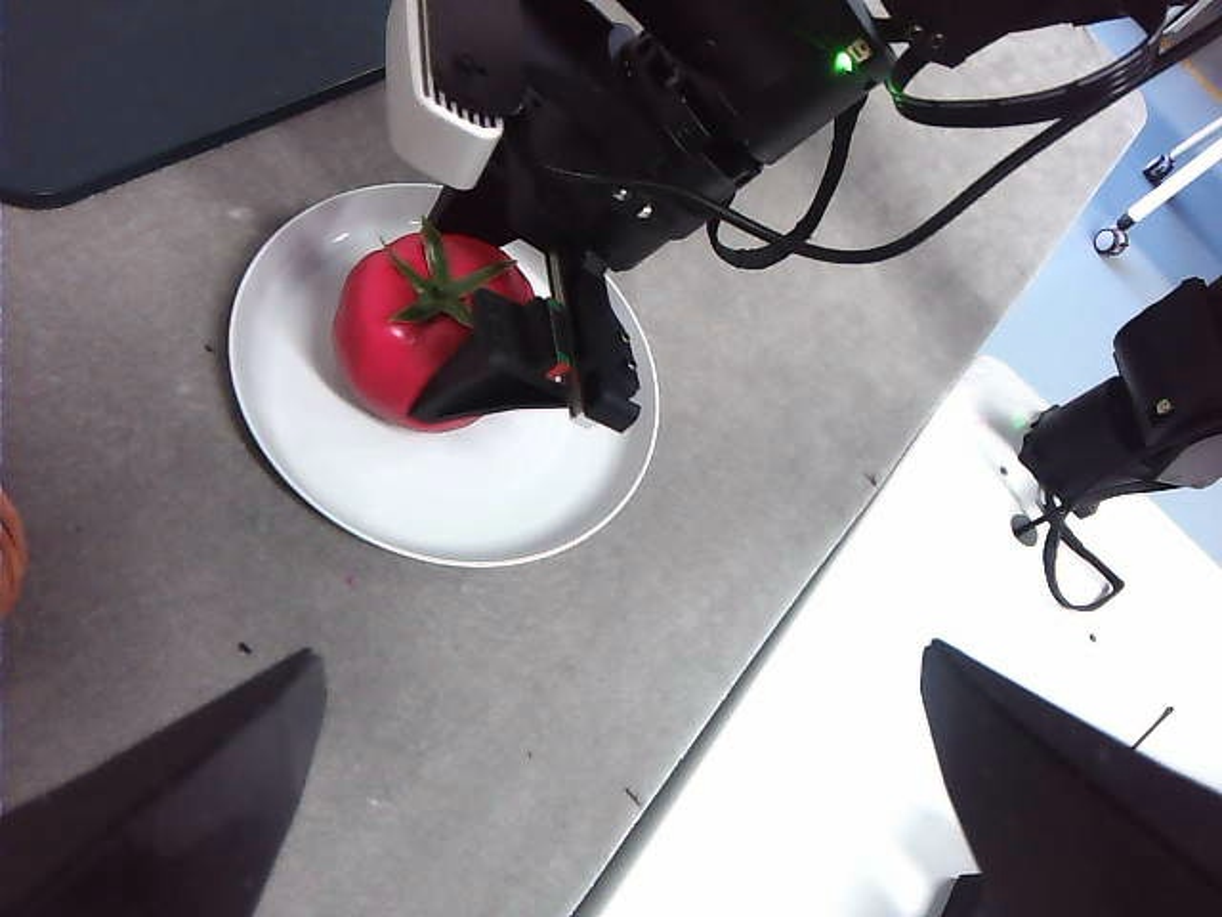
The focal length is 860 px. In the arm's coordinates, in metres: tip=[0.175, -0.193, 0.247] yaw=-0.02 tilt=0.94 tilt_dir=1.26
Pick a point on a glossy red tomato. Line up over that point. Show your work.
Glossy red tomato: at (388, 342)
Where the gripper would land: (398, 852)
Offset right in the picture ≈ -0.034 m
Offset up in the picture ≈ 0.168 m
Picture right, in the arm's axes = (cos(yaw), sin(yaw)) = (cos(-0.02), sin(-0.02)) = (1.000, -0.020)
Picture up, in the arm's axes = (-sin(yaw), cos(yaw)) = (0.020, 1.000)
Move = offset right · picture right + offset up · picture up = -0.034 · (1.000, -0.020) + 0.168 · (0.020, 1.000) = (-0.031, 0.169) m
Target = tip + move = (0.175, -0.193) + (-0.031, 0.169) = (0.144, -0.024) m
Length of the move = √((-0.031)² + 0.169²) = 0.172 m
Already lined up (within 0.02 m)? 0.172 ≥ 0.02, so no
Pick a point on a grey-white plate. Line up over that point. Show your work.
Grey-white plate: at (440, 507)
Where the gripper would land: (398, 852)
Offset right in the picture ≈ -0.002 m
Offset up in the picture ≈ 0.130 m
Picture right, in the arm's axes = (cos(yaw), sin(yaw)) = (cos(-0.02), sin(-0.02)) = (1.000, -0.020)
Picture up, in the arm's axes = (-sin(yaw), cos(yaw)) = (0.020, 1.000)
Move = offset right · picture right + offset up · picture up = -0.002 · (1.000, -0.020) + 0.130 · (0.020, 1.000) = (0.001, 0.130) m
Target = tip + move = (0.175, -0.193) + (0.001, 0.130) = (0.176, -0.063) m
Length of the move = √(0.001² + 0.130²) = 0.130 m
Already lined up (within 0.02 m)? 0.130 ≥ 0.02, so no
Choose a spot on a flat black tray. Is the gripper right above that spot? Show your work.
Flat black tray: at (172, 77)
Where the gripper would land: (398, 852)
Offset right in the picture ≈ -0.143 m
Offset up in the picture ≈ 0.309 m
Picture right, in the arm's axes = (cos(yaw), sin(yaw)) = (cos(-0.02), sin(-0.02)) = (1.000, -0.020)
Picture up, in the arm's axes = (-sin(yaw), cos(yaw)) = (0.020, 1.000)
Move = offset right · picture right + offset up · picture up = -0.143 · (1.000, -0.020) + 0.309 · (0.020, 1.000) = (-0.137, 0.312) m
Target = tip + move = (0.175, -0.193) + (-0.137, 0.312) = (0.038, 0.119) m
Length of the move = √((-0.137)² + 0.312²) = 0.341 m
Lined up (within 0.02 m)? 0.341 ≥ 0.02, so no
